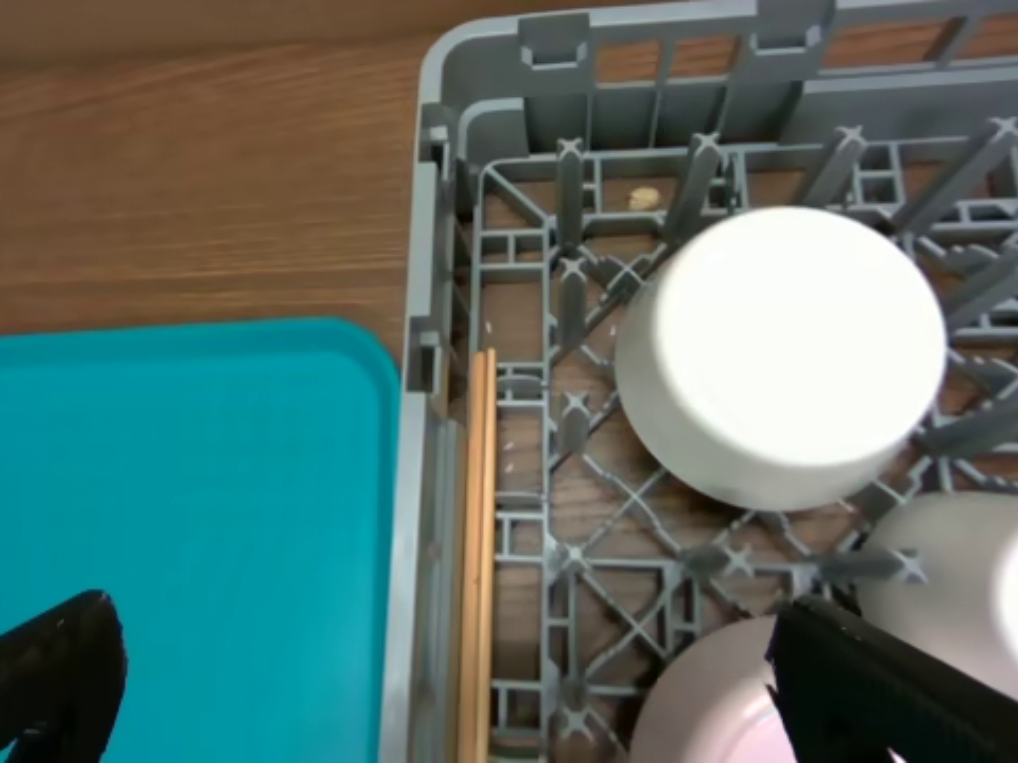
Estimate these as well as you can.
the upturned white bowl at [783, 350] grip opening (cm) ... 10
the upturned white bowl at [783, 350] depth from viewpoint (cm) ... 23
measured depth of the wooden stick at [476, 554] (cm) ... 29
